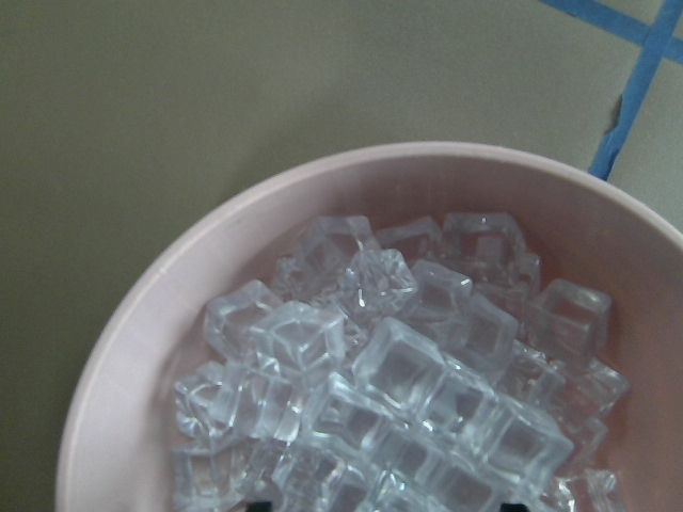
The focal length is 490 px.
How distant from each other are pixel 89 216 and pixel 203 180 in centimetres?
5.4

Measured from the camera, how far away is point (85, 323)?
224 mm

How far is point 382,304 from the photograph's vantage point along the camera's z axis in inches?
6.82

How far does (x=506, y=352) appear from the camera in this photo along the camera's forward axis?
0.587 feet

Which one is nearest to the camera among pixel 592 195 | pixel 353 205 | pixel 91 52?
pixel 592 195

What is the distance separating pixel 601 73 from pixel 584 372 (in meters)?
0.134

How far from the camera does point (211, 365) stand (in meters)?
0.169

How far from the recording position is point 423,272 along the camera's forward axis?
0.579 feet

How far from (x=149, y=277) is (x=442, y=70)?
0.159 meters

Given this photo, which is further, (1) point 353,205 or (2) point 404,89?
(2) point 404,89

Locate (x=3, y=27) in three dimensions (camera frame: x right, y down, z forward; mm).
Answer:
(-150, -101, 217)

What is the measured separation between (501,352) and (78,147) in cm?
19.8

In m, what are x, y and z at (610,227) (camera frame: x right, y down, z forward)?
(0.077, -0.008, 0.142)

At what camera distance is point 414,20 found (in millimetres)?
219

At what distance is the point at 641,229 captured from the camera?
13.4 centimetres

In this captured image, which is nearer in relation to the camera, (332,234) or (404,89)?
(332,234)

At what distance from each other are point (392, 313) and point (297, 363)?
0.122 ft

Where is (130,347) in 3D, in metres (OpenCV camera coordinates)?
(-0.061, 0.027, 0.141)

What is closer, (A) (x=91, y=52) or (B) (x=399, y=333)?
(B) (x=399, y=333)

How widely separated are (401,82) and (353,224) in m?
0.081

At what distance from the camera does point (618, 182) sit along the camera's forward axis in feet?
0.738

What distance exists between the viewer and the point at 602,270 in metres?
0.165

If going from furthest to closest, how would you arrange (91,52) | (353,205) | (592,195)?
(91,52) > (353,205) > (592,195)
